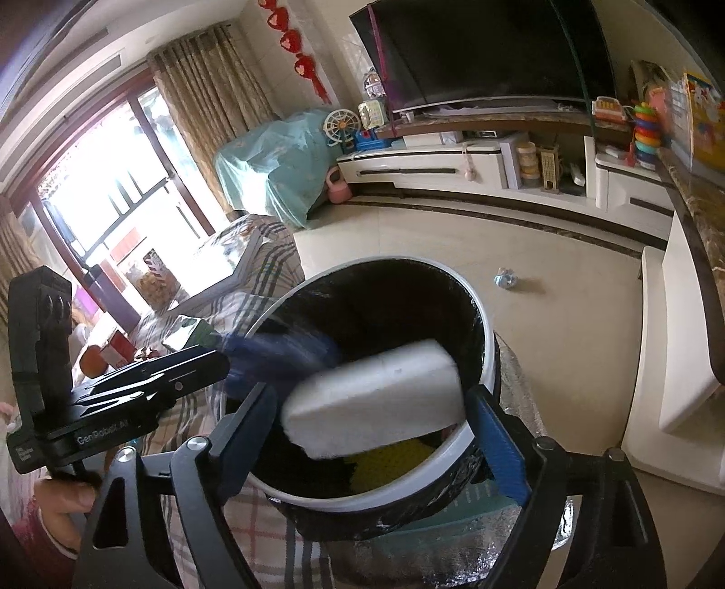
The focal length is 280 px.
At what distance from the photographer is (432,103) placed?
1.127m

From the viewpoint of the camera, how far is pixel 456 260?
39.97 inches

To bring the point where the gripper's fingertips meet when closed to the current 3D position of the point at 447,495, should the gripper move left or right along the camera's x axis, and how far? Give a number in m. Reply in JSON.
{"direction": "right", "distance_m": 0.041}

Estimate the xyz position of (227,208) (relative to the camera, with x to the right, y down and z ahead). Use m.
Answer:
(-1.318, -0.965, 2.252)

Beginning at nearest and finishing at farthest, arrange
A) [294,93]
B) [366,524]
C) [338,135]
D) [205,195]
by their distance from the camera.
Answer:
[366,524] < [338,135] < [294,93] < [205,195]

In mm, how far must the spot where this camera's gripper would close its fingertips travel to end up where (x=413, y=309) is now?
123

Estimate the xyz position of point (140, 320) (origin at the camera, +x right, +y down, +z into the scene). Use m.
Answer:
(-0.571, 0.023, 0.526)

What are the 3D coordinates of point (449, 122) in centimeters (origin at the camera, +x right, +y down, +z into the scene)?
(36.6, -85.7, 101.5)

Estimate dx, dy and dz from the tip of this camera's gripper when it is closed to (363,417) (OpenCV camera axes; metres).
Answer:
(-0.003, 0.008, -0.016)

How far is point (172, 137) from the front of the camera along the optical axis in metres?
1.842

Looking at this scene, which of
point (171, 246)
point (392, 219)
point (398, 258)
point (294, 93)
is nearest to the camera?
point (398, 258)

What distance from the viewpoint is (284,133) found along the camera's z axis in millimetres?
1715

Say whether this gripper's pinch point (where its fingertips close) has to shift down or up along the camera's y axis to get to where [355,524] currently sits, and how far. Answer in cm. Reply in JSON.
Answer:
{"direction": "down", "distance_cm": 7.4}

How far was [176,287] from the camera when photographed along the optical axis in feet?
1.703

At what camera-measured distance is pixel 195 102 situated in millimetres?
1605

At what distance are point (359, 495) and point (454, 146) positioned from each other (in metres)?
1.368

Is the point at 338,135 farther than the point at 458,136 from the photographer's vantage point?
Yes

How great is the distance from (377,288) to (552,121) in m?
1.041

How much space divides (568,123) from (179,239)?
14.195 feet

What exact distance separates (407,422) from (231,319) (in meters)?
0.254

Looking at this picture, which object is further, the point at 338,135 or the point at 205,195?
the point at 205,195

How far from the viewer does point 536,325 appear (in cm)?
68.3

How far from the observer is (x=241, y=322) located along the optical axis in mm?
277

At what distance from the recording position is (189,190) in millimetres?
2096

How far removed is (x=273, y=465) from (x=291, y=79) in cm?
277.5

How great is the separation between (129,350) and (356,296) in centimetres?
34.6

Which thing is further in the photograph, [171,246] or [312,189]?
[171,246]
